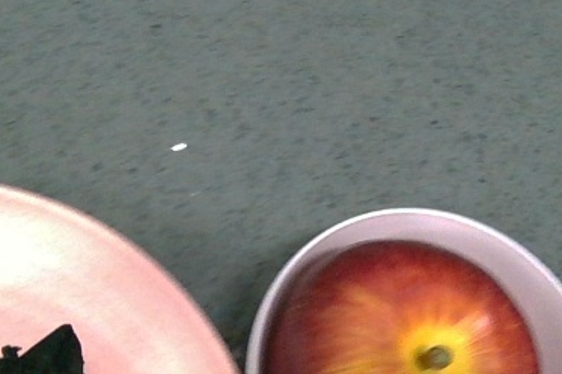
Prompt: Hey, can you tell whether the gripper is left or right of the apple in this picture?
Response: left

Prompt: Will the fingertips stop short of the apple if the gripper is pushed forward 3 cm?
Response: Yep

